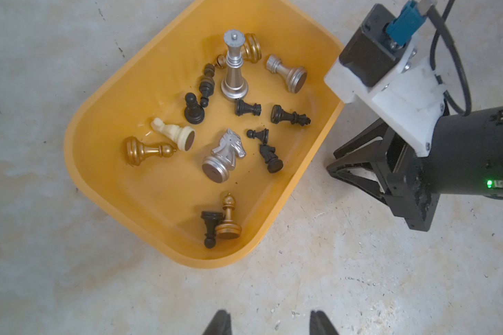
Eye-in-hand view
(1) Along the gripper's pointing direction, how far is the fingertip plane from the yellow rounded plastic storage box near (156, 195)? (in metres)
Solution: 0.133 metres
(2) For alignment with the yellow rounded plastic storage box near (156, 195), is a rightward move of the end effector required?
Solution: No
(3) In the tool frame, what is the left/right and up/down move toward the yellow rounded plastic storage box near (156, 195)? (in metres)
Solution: Left: 0.102 metres, down: 0.022 metres
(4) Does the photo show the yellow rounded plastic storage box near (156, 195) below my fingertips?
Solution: No
